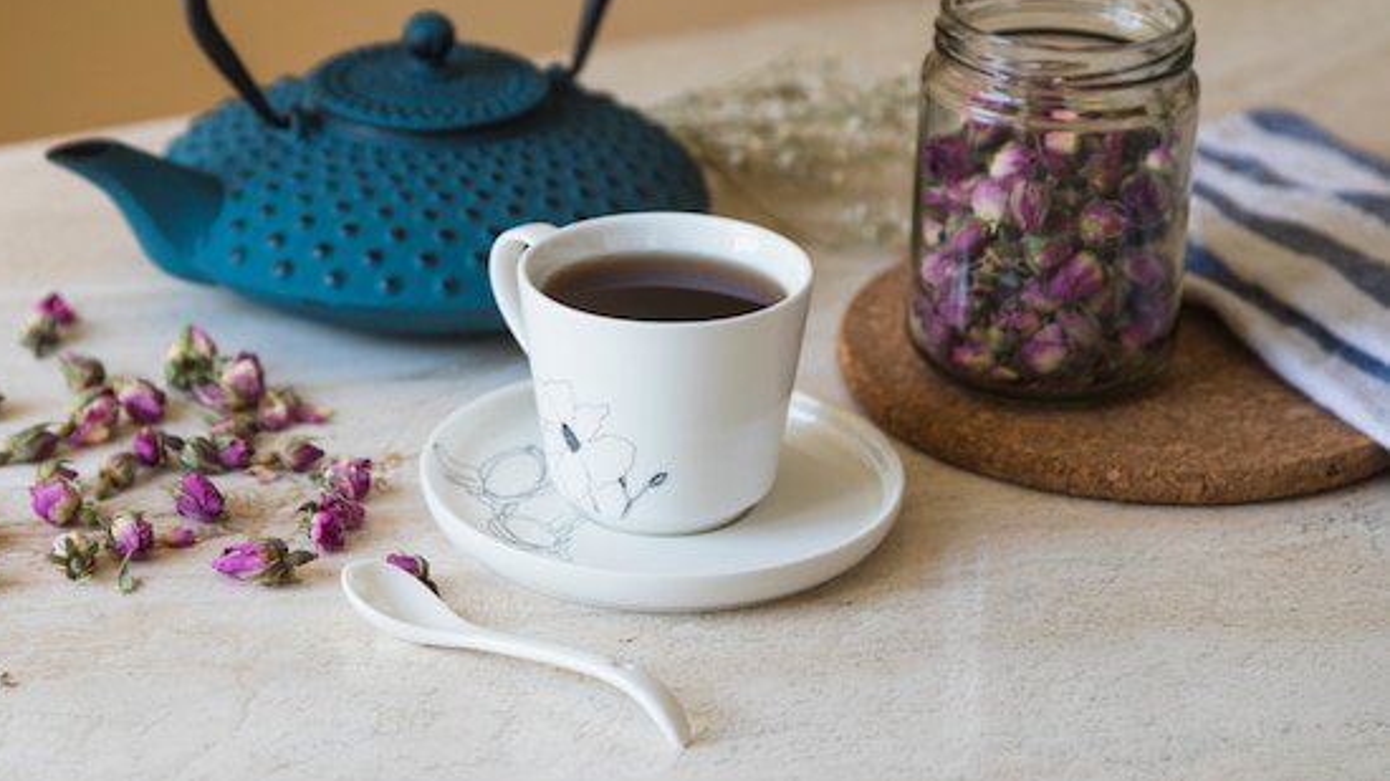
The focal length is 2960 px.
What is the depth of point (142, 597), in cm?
83.4
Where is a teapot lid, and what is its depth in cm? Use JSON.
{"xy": [428, 82], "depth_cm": 102.1}
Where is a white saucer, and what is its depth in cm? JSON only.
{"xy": [658, 569], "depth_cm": 82.5}
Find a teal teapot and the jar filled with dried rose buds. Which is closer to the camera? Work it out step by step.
Teal teapot: pixel (387, 140), depth ≈ 99.5 cm
Jar filled with dried rose buds: pixel (1055, 180), depth ≈ 89.3 cm
Comparison: 89.3 < 99.5
Closer to the camera: jar filled with dried rose buds
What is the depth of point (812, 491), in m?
0.874
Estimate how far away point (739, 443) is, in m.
0.830
